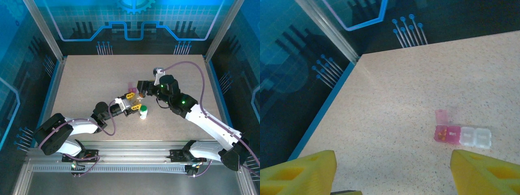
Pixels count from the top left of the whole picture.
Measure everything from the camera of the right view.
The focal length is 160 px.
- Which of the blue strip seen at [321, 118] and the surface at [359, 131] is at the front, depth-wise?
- Should be the surface at [359, 131].
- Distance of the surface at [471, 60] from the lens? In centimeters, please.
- The camera is 47.8 centimeters from the surface at [471, 60].
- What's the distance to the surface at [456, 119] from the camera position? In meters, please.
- Around 0.396 meters.
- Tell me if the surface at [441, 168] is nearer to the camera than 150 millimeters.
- no
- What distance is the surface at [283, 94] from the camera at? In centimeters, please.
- Roughly 62.9 centimeters from the viewpoint.
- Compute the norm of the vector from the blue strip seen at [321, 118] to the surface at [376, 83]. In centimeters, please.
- Around 30.3 centimeters, point to point.
